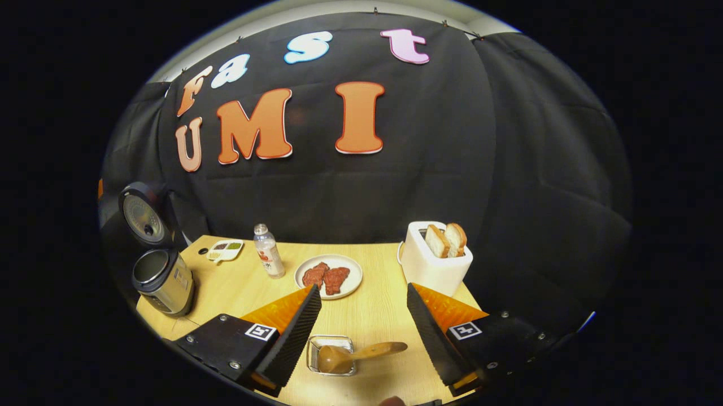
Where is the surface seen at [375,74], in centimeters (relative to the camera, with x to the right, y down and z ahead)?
(4.6, -52.6, 47.3)

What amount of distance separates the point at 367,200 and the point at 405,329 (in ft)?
1.629

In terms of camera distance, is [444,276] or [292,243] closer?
[444,276]

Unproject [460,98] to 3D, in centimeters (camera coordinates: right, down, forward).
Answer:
(36.9, -46.2, 49.4)

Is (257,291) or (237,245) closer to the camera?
(257,291)

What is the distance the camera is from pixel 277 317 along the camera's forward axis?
0.266 ft

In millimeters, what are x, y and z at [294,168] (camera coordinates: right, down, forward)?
(-248, -152, 608)

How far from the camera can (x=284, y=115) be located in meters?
0.524

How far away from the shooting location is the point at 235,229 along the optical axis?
710 millimetres

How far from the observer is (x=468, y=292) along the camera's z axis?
394 millimetres

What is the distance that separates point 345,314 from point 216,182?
0.793m

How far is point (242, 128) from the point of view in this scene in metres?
0.525

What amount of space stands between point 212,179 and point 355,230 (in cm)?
71.0

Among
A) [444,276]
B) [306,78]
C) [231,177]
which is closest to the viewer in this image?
[444,276]

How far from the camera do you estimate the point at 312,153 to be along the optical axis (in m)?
0.589

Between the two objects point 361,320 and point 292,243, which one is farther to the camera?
point 292,243

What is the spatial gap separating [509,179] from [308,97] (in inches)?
32.25

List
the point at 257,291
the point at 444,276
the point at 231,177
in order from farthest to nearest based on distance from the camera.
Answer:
the point at 231,177 → the point at 257,291 → the point at 444,276

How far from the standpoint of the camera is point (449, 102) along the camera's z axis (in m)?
0.506

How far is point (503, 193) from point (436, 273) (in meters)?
0.501

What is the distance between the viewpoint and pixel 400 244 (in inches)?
26.25

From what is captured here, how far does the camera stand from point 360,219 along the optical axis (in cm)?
69.0

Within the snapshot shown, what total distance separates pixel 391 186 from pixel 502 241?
530 millimetres
